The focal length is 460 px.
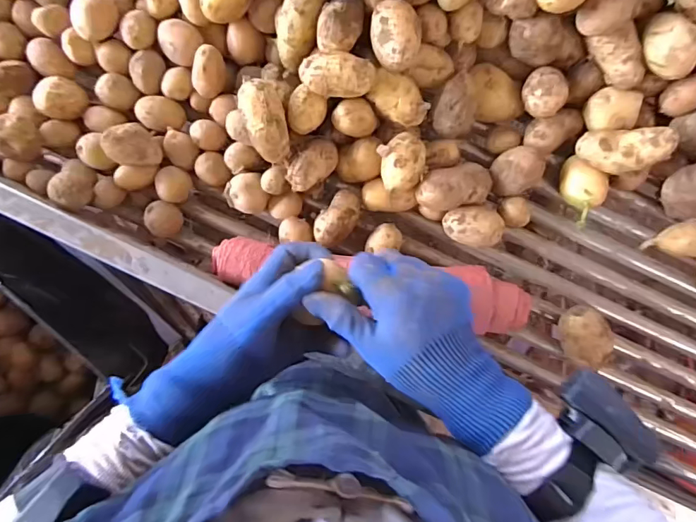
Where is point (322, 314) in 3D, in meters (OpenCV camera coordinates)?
(-0.019, 0.040, 0.335)

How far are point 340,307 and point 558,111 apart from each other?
1.030 feet

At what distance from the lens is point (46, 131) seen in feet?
1.519

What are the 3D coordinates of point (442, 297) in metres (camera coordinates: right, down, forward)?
(0.068, 0.026, 0.325)

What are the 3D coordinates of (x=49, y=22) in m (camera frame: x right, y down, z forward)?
(-0.302, -0.242, 0.461)

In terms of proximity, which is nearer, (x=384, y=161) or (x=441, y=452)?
(x=441, y=452)

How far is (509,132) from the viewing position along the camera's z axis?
0.473 meters

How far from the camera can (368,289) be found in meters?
0.323

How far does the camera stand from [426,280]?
1.080 ft

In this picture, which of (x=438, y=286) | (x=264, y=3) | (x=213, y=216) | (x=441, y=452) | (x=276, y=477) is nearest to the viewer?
(x=276, y=477)

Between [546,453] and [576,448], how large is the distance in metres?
0.024

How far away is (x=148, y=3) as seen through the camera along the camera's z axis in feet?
1.437

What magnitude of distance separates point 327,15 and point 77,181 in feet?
0.924

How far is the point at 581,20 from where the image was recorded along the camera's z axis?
410 millimetres

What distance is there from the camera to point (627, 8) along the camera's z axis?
1.287ft

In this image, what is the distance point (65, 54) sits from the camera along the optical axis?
0.464 m

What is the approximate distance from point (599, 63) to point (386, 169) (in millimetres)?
232

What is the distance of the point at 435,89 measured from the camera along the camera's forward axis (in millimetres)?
449

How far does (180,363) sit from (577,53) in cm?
46.7

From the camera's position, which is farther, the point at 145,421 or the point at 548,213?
the point at 548,213

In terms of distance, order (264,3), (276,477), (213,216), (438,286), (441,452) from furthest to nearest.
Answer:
(213,216) > (264,3) > (438,286) > (441,452) > (276,477)

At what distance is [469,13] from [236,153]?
253 millimetres

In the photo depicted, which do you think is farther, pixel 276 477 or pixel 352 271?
pixel 352 271
